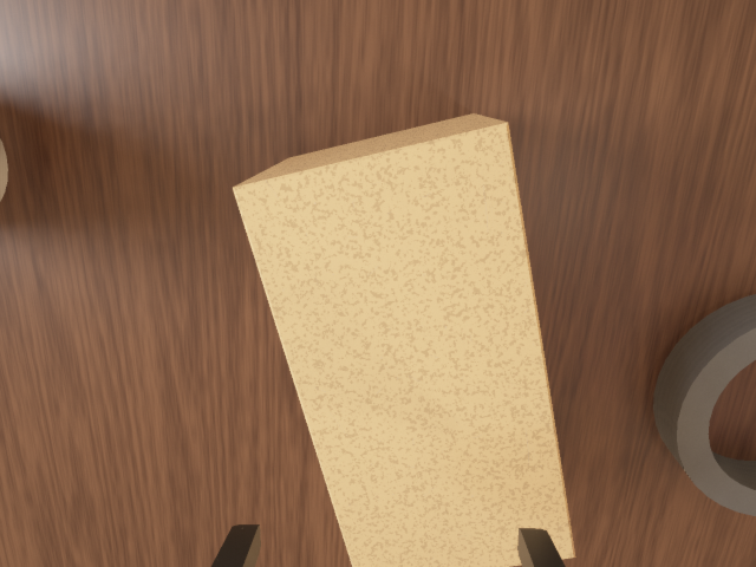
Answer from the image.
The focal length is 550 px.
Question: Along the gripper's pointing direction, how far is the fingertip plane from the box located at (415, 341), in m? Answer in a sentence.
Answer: Measured along the approach axis, the fingertips are short of the box located at (415, 341) by 0.041 metres.

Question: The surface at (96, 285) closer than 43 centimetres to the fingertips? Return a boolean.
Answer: True

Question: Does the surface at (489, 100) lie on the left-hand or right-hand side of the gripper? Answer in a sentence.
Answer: Relative to the gripper, the surface at (489, 100) is on the right.

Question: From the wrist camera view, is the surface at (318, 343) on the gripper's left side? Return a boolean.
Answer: True

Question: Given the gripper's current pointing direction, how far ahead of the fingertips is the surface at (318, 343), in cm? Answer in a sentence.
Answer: The approach depth from the fingertips to the surface at (318, 343) is about 4.2 centimetres.

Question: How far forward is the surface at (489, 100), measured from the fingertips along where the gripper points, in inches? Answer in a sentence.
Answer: Projected onto the approach axis, the distance from the fingertips to the surface at (489, 100) comes to 4.4 inches.

